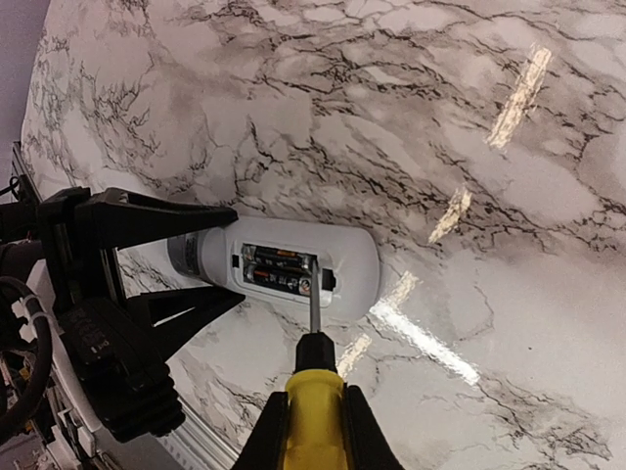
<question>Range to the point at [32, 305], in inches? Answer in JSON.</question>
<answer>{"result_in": 3}</answer>
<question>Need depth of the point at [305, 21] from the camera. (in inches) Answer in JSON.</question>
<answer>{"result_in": 6}</answer>
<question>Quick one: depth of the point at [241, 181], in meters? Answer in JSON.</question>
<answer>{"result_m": 0.20}</answer>
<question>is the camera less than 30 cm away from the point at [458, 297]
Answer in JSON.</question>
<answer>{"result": true}</answer>
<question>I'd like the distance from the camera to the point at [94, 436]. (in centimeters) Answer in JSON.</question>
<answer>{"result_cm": 52}</answer>
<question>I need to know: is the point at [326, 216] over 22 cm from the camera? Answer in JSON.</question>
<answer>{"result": false}</answer>
